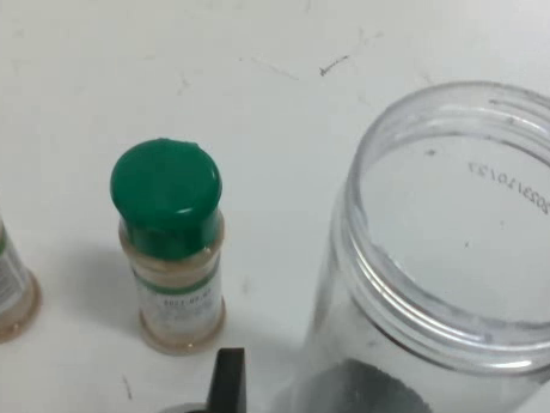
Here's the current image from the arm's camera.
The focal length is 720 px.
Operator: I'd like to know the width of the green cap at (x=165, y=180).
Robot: 1.3 inches
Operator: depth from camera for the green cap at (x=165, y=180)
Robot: 9.3 inches
